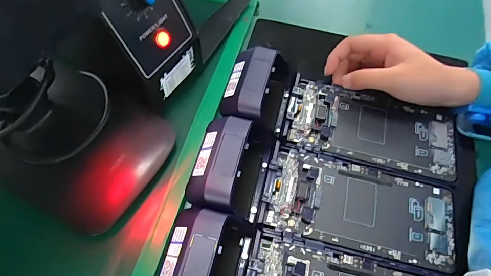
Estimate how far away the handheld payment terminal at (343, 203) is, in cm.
27.7
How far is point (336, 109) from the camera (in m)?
0.303
